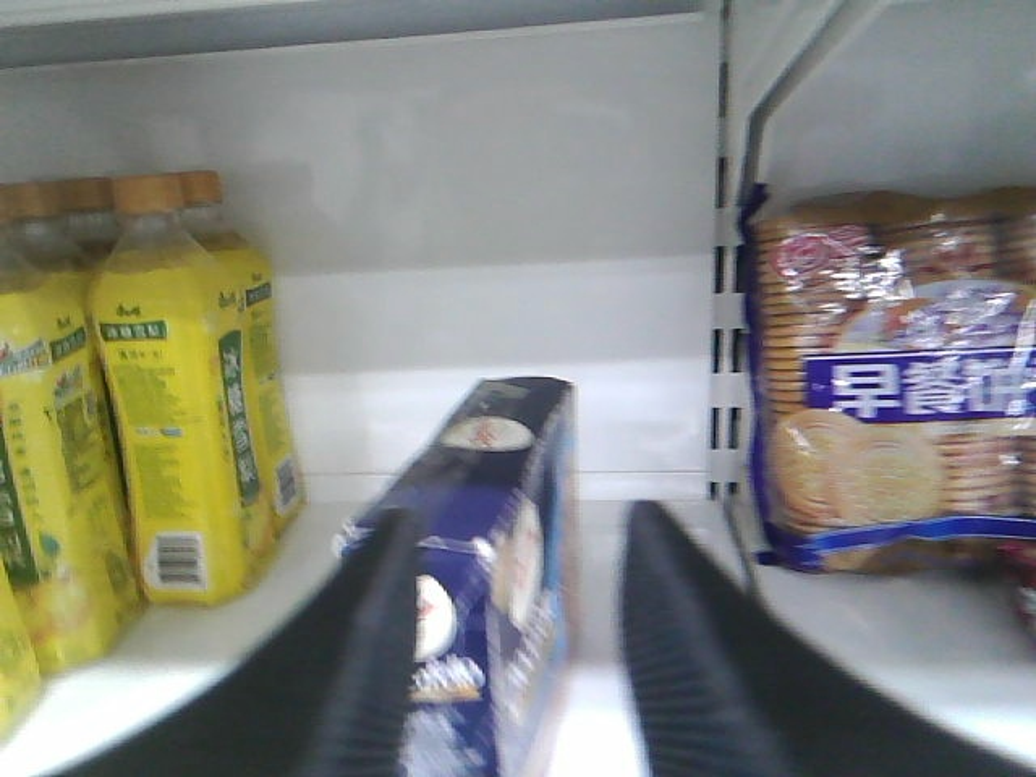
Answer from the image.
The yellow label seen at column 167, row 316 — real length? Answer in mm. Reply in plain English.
That's around 171mm.
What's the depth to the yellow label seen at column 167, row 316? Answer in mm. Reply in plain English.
Roughly 372mm from the viewpoint.
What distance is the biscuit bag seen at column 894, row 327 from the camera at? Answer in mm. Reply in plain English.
Close to 378mm.
